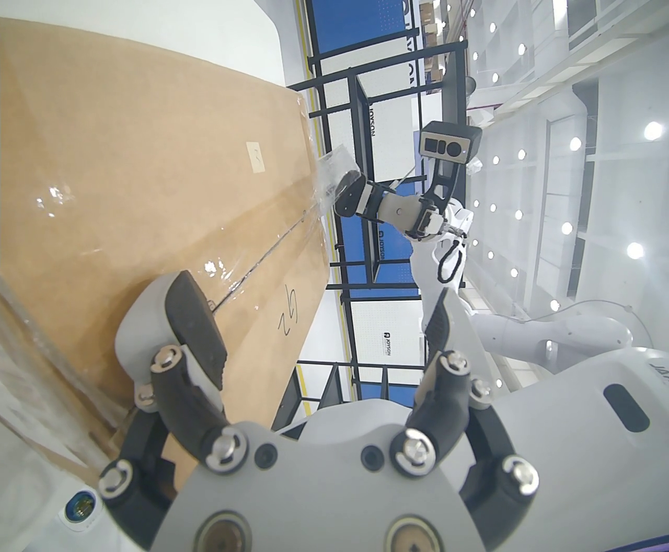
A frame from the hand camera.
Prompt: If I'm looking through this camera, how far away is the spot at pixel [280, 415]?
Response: 1.71m.

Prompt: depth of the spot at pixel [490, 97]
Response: 4.07m.

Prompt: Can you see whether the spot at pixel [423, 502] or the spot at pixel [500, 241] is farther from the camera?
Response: The spot at pixel [500, 241].

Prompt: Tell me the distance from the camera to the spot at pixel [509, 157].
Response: 4.49m.

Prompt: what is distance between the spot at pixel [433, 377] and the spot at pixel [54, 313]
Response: 0.11m.

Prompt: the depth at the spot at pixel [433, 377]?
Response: 0.08m.

